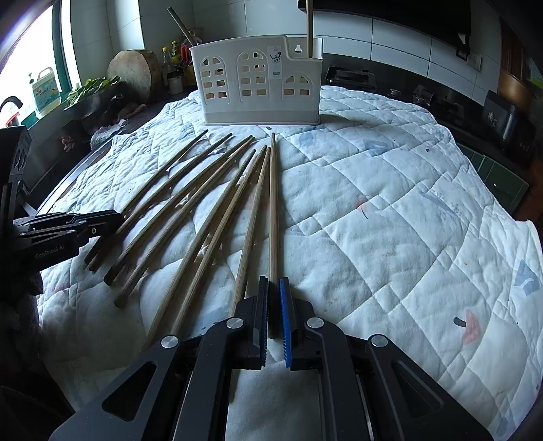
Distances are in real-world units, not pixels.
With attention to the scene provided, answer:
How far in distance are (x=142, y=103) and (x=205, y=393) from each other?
3.097ft

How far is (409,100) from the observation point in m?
0.581

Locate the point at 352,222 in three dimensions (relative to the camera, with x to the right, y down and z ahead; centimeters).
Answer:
(6.5, -0.7, 15.7)

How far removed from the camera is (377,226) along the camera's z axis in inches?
6.02

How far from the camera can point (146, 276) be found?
0.134 metres

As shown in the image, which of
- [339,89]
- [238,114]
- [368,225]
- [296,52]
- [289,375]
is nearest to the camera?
[289,375]

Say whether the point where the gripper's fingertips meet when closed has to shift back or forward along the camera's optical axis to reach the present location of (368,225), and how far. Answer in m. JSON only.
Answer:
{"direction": "forward", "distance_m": 0.025}

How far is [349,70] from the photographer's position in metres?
0.649

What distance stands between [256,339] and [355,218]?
0.419 ft

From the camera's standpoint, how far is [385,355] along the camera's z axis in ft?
0.171

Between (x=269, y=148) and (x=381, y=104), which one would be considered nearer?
(x=269, y=148)

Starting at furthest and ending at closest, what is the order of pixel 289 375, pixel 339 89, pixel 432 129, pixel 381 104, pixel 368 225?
1. pixel 339 89
2. pixel 381 104
3. pixel 432 129
4. pixel 368 225
5. pixel 289 375

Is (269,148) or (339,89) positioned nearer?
(269,148)

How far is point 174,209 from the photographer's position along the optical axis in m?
0.177

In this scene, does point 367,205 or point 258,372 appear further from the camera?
point 367,205

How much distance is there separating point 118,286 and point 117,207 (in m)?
0.108

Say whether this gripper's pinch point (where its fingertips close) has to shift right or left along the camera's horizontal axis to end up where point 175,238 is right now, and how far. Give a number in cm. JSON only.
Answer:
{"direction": "left", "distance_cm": 7.7}

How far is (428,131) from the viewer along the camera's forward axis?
0.296 metres

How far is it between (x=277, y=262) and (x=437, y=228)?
0.151 meters

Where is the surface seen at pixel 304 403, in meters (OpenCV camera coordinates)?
(0.018, 0.088, 0.079)

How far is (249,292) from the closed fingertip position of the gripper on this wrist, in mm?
15

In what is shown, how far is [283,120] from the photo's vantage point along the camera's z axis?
282 millimetres

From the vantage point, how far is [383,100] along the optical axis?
1.348ft

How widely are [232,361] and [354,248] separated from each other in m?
0.113

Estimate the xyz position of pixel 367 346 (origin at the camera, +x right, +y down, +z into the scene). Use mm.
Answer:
(34, 41, 60)

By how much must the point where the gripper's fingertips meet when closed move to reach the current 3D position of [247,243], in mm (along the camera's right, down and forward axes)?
(-17, -28, 15)

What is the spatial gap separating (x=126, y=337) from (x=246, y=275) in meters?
0.096
